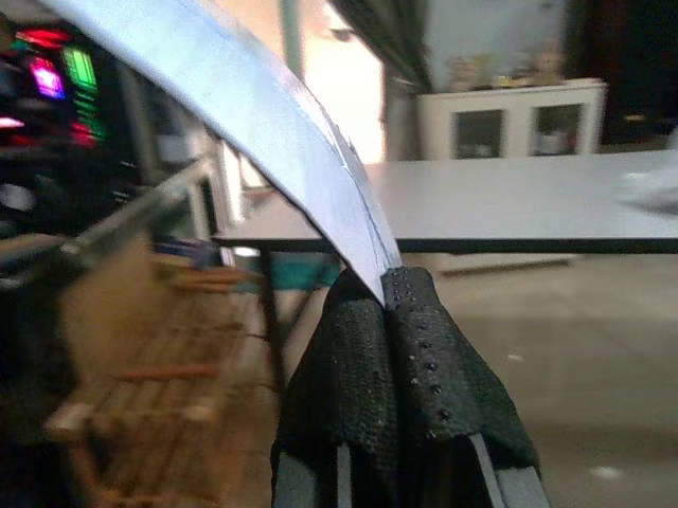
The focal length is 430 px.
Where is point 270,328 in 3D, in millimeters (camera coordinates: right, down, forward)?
(-126, 135, 760)

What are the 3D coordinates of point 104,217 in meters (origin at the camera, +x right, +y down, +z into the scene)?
(-0.493, -0.071, 0.892)

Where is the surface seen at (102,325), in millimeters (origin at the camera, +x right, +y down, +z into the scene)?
(-480, 147, 860)

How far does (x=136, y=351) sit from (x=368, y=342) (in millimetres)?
892

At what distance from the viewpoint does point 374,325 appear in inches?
2.71

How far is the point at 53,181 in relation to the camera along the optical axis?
89.9 centimetres

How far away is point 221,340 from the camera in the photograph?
85.0cm

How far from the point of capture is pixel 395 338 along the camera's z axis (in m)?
0.07

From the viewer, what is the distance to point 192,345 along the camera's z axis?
83.8cm

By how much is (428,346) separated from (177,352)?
33.48 inches

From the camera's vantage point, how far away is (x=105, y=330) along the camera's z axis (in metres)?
0.87

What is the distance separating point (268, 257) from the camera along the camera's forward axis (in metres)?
0.70

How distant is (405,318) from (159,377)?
0.78 metres

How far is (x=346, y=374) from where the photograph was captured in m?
0.06

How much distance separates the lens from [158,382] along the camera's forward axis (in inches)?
29.31
